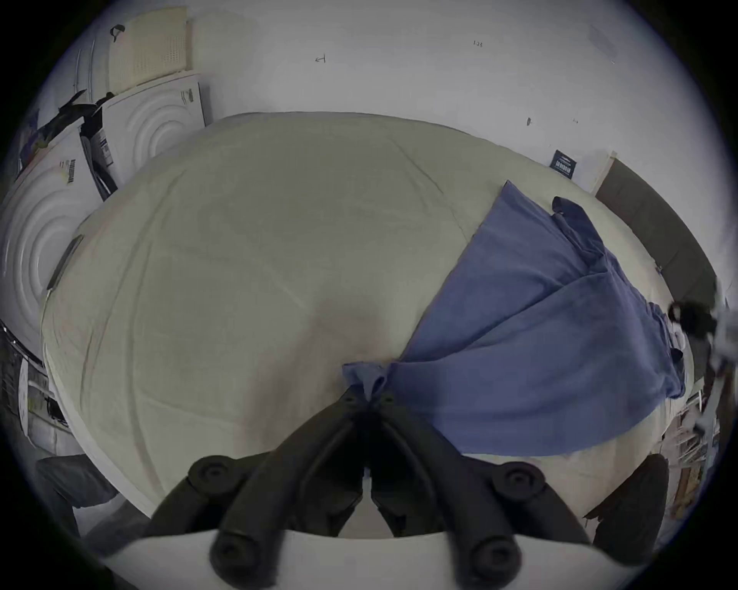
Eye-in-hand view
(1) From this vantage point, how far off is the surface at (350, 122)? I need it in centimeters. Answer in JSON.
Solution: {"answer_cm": 51.8}
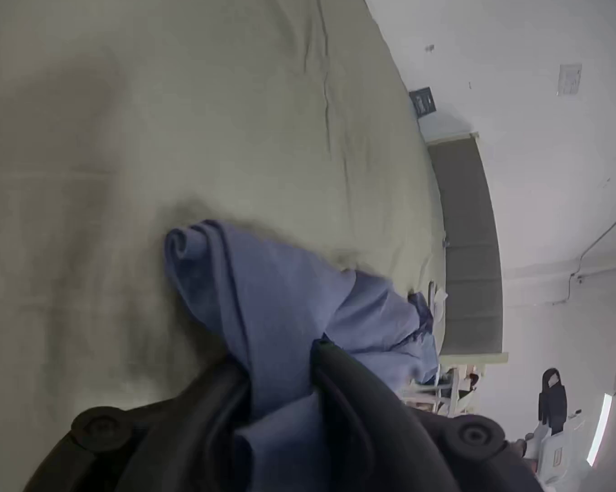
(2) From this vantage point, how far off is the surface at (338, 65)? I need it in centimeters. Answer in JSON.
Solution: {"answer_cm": 26.1}
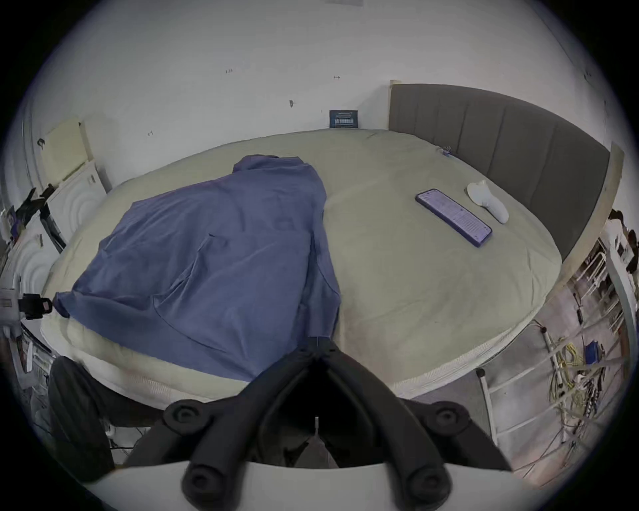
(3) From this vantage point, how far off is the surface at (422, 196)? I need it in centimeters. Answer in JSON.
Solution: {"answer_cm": 34.8}
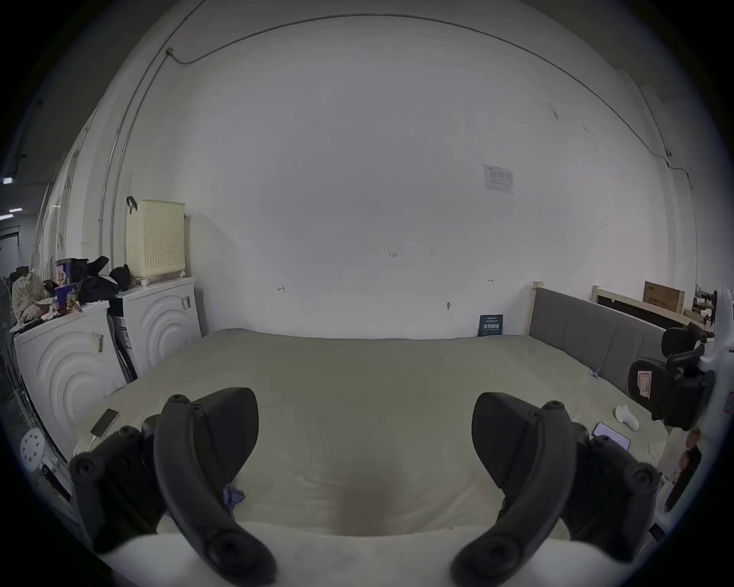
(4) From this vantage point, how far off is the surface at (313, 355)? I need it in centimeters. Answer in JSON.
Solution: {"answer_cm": 96.1}
